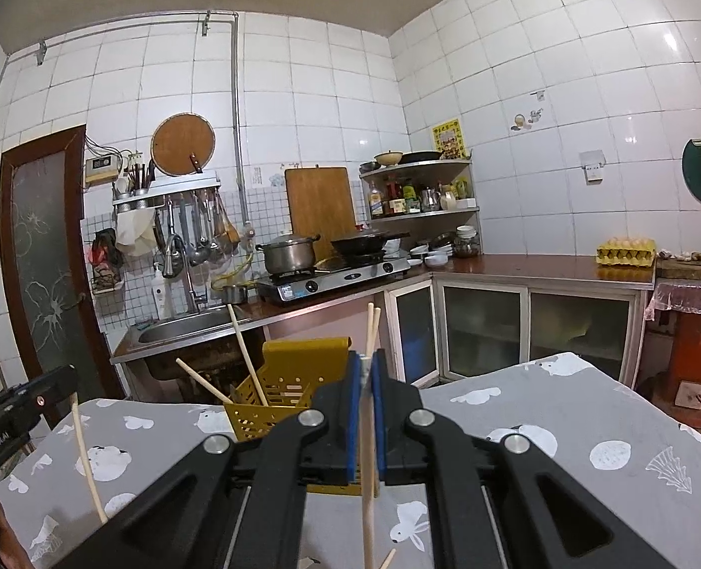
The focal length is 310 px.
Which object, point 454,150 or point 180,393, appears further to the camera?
point 454,150

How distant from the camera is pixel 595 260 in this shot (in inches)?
46.02

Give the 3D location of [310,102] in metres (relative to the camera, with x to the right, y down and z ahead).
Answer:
(-0.276, -1.193, 1.759)

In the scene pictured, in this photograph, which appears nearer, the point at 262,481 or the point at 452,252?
the point at 262,481

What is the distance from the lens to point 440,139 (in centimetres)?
197.0

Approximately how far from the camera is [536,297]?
111.2cm

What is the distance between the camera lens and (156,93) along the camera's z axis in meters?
1.23

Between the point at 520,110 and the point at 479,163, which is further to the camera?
the point at 479,163

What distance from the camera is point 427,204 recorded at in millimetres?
1863

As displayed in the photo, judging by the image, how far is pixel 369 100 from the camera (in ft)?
6.56

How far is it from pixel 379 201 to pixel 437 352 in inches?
40.80

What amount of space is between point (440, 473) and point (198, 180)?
65.76 inches

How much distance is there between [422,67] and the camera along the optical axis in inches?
74.13

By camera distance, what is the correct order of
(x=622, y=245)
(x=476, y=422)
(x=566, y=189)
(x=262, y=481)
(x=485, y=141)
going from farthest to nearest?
(x=485, y=141) > (x=566, y=189) > (x=622, y=245) > (x=476, y=422) > (x=262, y=481)

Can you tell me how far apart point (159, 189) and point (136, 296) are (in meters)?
0.56

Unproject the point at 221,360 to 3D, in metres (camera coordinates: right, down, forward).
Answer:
(-0.510, 0.300, 1.119)

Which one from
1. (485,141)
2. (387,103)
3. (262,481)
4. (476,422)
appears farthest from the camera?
(387,103)

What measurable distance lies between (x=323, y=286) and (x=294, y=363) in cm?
98.1

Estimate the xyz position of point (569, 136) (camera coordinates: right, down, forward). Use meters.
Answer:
(1.177, -0.800, 1.204)

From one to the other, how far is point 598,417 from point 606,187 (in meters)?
1.45

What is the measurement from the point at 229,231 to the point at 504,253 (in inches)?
64.30

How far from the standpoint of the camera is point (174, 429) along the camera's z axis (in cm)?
42.4

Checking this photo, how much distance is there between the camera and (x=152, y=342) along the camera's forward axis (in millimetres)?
933
